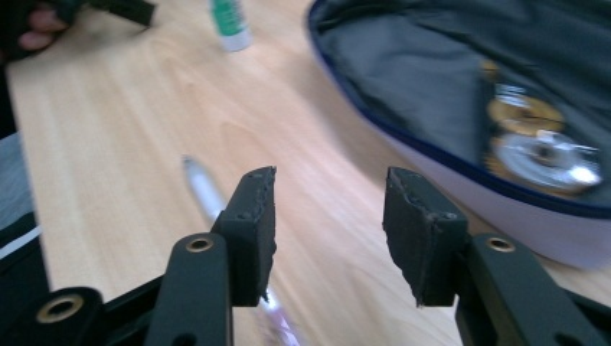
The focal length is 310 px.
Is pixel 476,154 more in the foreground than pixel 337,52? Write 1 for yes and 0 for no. 1
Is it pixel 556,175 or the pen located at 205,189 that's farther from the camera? The pen located at 205,189
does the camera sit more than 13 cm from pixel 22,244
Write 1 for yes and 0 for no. 1
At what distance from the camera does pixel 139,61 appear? ~27.8 cm
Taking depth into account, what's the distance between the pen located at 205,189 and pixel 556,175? ~17.3 cm
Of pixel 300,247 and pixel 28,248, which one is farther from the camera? Pixel 28,248
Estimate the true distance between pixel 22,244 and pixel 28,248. ~1.0 cm
